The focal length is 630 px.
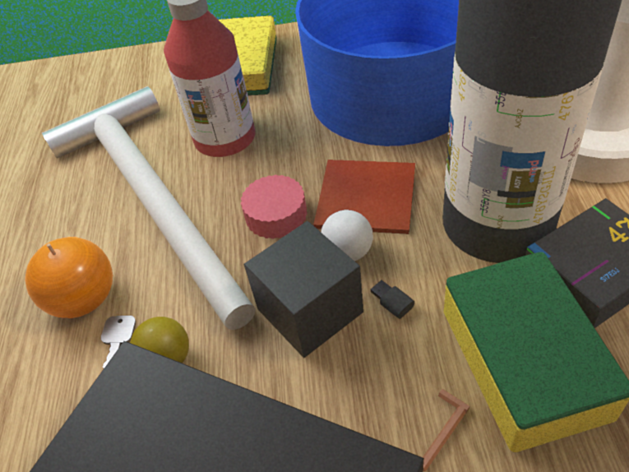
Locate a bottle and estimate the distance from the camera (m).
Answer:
(207, 76), 0.519 m

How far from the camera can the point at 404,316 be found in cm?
45.3

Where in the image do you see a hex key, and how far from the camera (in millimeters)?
(447,427), 391 millimeters

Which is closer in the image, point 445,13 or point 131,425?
point 131,425

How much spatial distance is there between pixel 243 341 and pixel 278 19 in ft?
2.030

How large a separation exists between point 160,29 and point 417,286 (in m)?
0.643

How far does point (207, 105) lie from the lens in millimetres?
540

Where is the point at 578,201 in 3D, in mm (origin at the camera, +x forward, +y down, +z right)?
(505, -28, 213)

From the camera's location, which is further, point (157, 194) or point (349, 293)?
point (157, 194)

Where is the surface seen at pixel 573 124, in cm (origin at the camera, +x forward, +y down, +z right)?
(38.0, -6.8, 15.7)

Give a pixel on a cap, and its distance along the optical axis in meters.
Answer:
[274,206], 0.507 meters

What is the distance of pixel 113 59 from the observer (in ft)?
2.337

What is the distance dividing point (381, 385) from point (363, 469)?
0.323 feet

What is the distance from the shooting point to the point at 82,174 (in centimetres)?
59.0

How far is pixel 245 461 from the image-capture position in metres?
0.335

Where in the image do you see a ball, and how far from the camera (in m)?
(349, 233), 0.462 m

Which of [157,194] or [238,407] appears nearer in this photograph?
[238,407]

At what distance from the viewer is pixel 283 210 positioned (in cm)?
50.3

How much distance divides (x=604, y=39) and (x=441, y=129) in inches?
9.07

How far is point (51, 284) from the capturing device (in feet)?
1.453

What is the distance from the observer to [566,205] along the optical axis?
0.504 metres
